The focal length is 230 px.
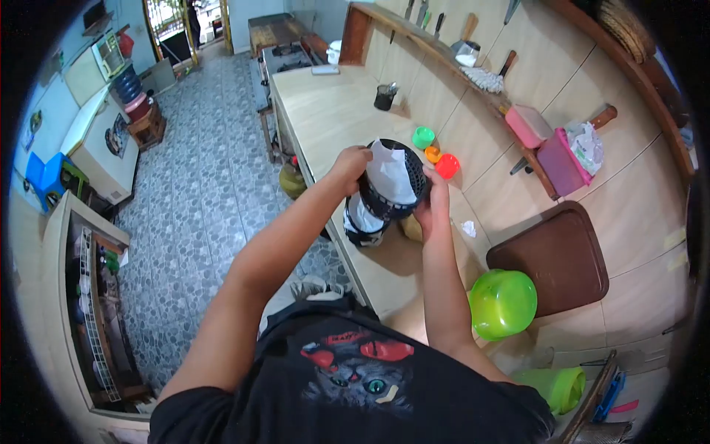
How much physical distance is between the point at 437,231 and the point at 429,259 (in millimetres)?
59

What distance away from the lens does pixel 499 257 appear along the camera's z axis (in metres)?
0.657

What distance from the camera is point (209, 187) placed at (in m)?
1.503

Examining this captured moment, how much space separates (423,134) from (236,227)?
4.341ft

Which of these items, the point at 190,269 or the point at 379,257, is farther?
the point at 190,269

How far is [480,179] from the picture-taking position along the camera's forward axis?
731 millimetres

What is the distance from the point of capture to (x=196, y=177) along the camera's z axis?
4.962 feet

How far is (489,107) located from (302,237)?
0.534 m

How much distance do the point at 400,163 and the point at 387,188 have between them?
0.365 feet

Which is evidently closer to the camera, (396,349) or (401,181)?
(396,349)

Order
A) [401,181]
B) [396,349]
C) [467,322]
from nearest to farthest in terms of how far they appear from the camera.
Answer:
[396,349] → [467,322] → [401,181]

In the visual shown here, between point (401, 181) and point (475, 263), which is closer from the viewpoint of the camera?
point (401, 181)

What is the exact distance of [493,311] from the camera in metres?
0.482

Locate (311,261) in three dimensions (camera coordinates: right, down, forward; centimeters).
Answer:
(-29.3, 22.9, 146.5)

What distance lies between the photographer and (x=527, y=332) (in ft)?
1.921

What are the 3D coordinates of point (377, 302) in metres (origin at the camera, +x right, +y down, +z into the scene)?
(0.062, 0.218, 0.628)

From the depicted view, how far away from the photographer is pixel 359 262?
658 millimetres

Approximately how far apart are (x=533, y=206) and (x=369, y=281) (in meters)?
0.561

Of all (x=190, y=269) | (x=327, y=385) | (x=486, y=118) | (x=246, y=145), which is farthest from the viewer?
(x=246, y=145)

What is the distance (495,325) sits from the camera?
1.548 feet

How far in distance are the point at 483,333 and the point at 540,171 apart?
1.425 ft

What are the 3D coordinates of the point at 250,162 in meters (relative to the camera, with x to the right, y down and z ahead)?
(-0.877, -0.529, 1.687)

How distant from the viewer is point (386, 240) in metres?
0.728
